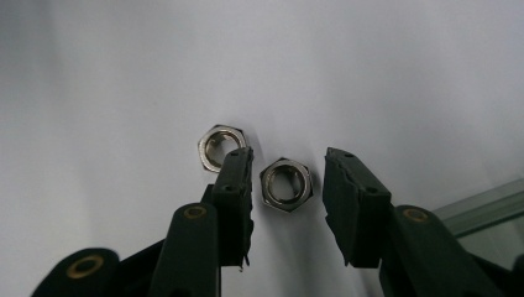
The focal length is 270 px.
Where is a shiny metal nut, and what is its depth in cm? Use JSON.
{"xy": [220, 133], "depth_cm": 9.8}
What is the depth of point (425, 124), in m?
0.120
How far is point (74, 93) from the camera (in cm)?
13.9
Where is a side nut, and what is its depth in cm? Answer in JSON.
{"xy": [286, 176], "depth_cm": 12.1}
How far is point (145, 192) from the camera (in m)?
0.127
